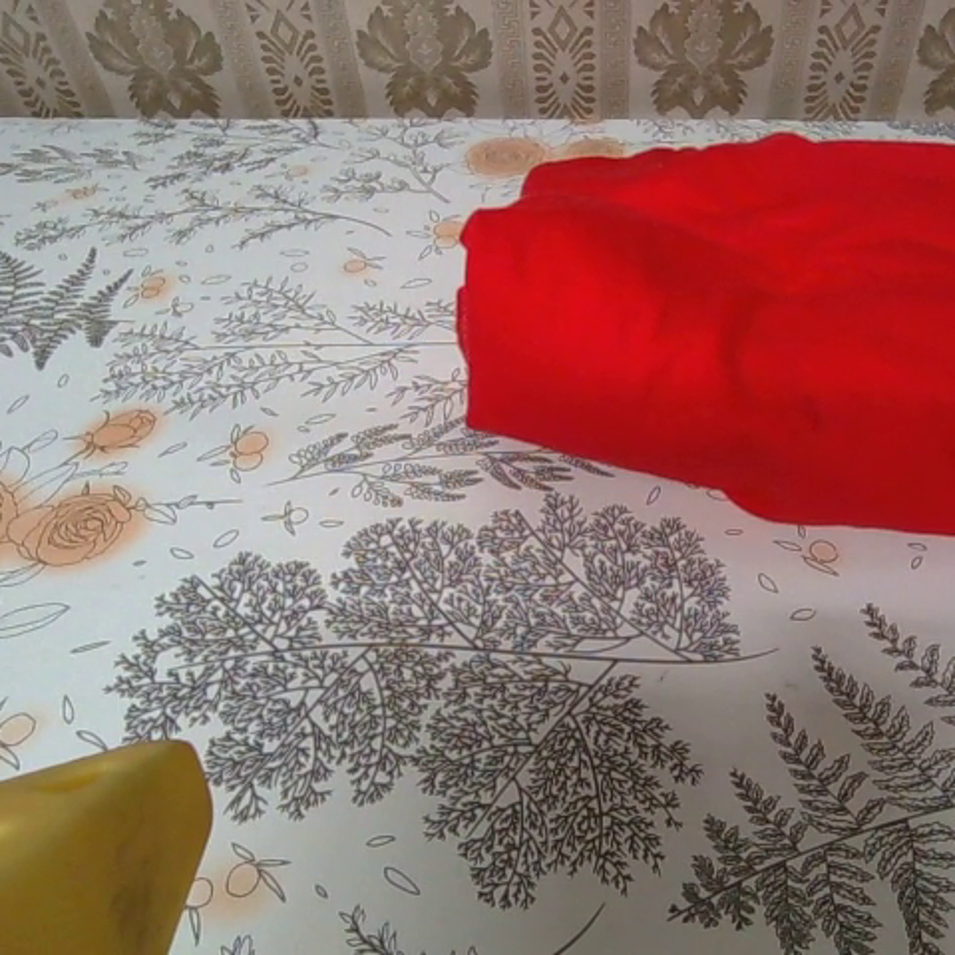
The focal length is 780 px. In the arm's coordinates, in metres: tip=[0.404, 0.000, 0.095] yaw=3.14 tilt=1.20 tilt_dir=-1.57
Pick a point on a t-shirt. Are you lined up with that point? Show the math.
T-shirt: pixel (838, 327)
Where the gripper would land if lowered straight down: (602, 938)
Error right in the picture: about 0.064 m
Error up in the picture: about 0.123 m
Picture right, in the arm's axes = (cos(yaw), sin(yaw)) = (cos(3.14), sin(3.14)) = (-1.000, 0.002)
Picture up, in the arm's axes = (-sin(yaw), cos(yaw)) = (-0.002, -1.000)
Move = error right * picture right + error up * picture up = 0.064 * (-1.000, 0.002) + 0.123 * (-0.002, -1.000) = (-0.064, -0.123) m
Goal = tip + move = (0.404, 0.000) + (-0.064, -0.123) = (0.340, -0.123) m
Distance to move = sqrt((-0.064)^2 + (-0.123)^2) = 0.139 m
Lined up (within 0.02 m)? 0.139 >= 0.02, so no
